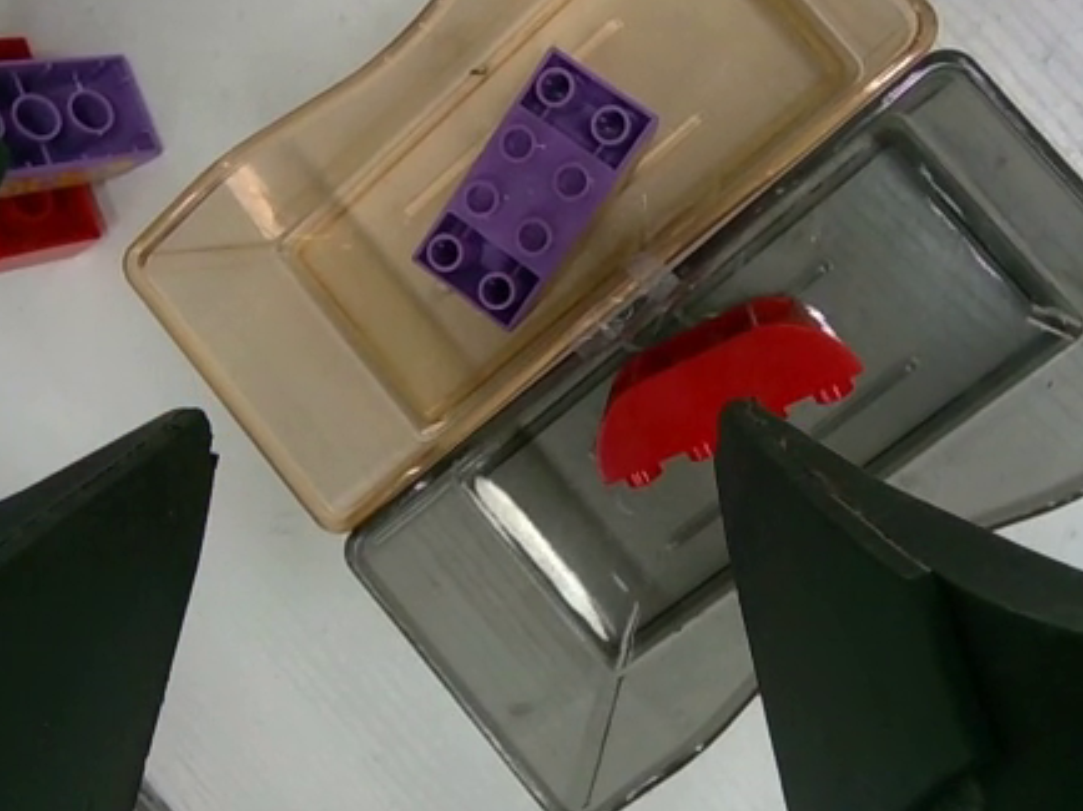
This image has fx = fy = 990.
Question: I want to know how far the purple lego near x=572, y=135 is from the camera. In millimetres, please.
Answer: 236 mm

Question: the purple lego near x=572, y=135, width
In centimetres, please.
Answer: 3.1 cm

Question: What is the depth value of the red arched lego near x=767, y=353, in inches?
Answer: 8.5 in

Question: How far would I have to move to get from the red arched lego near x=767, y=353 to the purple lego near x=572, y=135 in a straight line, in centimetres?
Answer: 6.9 cm

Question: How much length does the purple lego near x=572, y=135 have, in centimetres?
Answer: 6.1 cm

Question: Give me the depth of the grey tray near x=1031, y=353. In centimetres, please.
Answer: 23.3 cm

